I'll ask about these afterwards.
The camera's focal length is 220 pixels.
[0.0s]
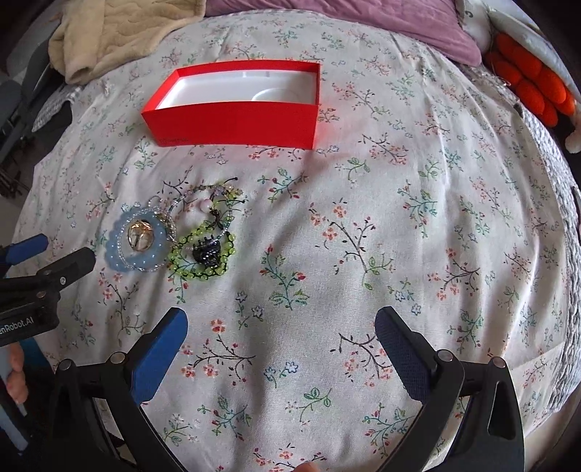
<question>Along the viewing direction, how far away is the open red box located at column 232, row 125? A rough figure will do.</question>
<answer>About 188 millimeters.</answer>
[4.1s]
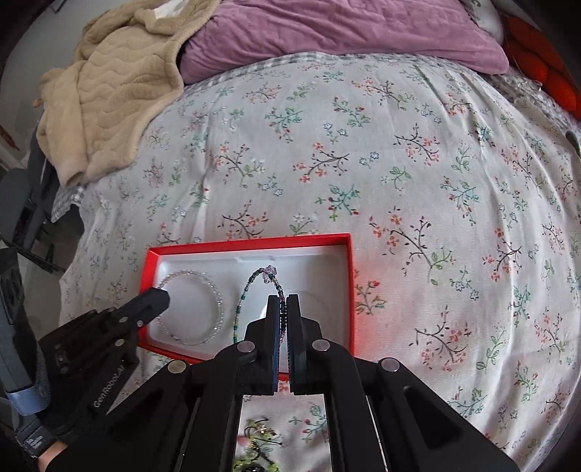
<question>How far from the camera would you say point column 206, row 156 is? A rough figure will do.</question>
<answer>About 276 millimeters.</answer>
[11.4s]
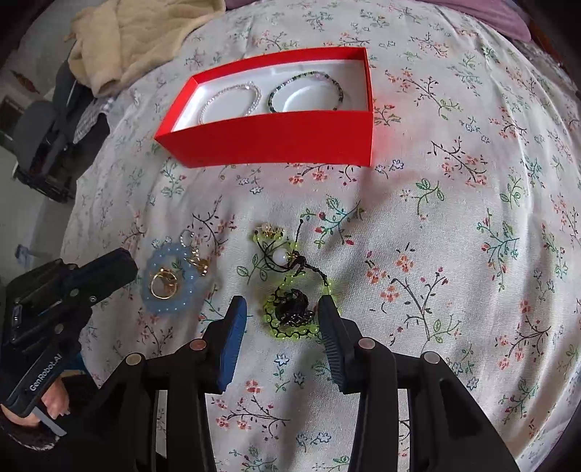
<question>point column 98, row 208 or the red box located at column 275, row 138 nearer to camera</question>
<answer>The red box located at column 275, row 138.</answer>
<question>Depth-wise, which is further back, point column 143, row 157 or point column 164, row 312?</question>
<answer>Point column 143, row 157.</answer>
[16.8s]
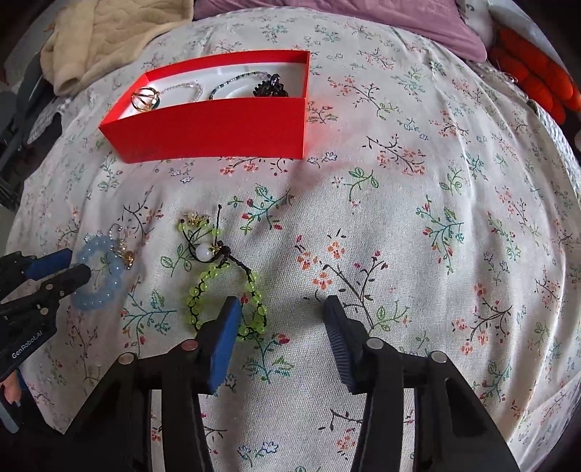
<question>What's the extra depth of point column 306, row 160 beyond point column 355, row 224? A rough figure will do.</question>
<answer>About 28 millimeters.</answer>
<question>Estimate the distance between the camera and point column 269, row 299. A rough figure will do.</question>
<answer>About 123 millimeters.</answer>
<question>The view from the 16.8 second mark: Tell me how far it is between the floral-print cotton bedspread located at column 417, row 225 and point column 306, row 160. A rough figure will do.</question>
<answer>About 94 millimeters.</answer>
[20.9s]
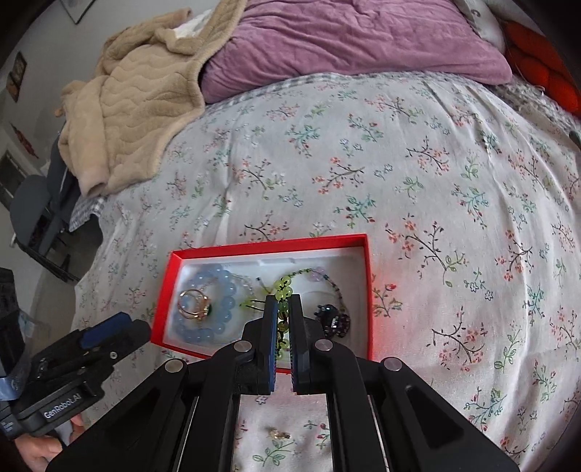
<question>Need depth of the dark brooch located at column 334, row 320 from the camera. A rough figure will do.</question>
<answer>About 136 millimeters.</answer>
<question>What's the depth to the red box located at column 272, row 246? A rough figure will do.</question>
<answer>About 174 millimeters.</answer>
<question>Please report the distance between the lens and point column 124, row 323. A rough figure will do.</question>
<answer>About 135 millimeters.</answer>
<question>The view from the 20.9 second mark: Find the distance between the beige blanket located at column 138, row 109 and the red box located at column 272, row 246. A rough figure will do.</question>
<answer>About 607 millimeters.</answer>
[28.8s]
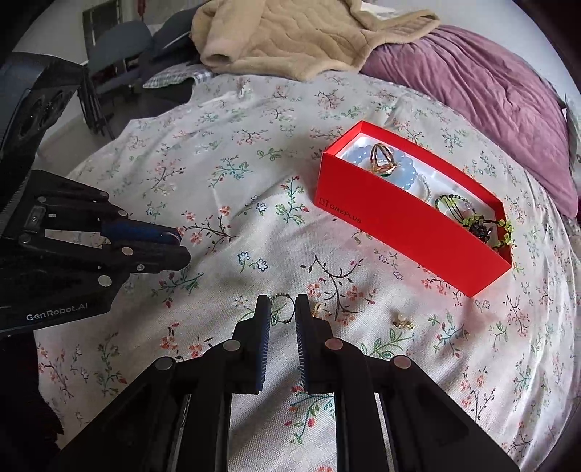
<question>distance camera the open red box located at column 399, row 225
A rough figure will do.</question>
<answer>About 158 millimeters.</answer>
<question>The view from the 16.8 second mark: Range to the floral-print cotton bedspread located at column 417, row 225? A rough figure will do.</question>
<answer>About 132 millimeters.</answer>
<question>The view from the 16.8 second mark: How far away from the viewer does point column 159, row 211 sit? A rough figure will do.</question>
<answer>About 147 millimeters.</answer>
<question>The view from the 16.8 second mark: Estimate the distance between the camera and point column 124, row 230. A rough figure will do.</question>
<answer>About 148 millimeters.</answer>
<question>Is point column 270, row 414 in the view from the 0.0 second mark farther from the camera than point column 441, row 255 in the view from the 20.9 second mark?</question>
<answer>No.</answer>
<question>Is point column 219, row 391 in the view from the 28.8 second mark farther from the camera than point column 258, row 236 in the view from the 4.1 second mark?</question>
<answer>No.</answer>
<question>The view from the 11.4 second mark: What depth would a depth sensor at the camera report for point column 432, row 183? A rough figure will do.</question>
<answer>About 130 millimeters.</answer>
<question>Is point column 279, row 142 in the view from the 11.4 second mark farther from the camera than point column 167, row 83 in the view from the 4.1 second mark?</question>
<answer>No.</answer>
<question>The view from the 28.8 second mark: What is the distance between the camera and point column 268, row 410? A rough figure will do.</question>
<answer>About 102 millimeters.</answer>
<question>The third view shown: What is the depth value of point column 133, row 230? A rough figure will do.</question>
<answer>About 210 millimeters.</answer>
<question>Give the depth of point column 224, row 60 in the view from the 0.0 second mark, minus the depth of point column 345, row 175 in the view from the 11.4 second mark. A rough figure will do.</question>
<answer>109 millimeters.</answer>
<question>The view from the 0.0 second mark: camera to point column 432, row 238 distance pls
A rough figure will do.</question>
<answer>About 172 millimeters.</answer>
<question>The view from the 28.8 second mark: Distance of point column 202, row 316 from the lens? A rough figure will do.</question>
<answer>About 137 millimeters.</answer>
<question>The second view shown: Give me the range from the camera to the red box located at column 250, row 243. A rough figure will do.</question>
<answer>About 162 millimeters.</answer>
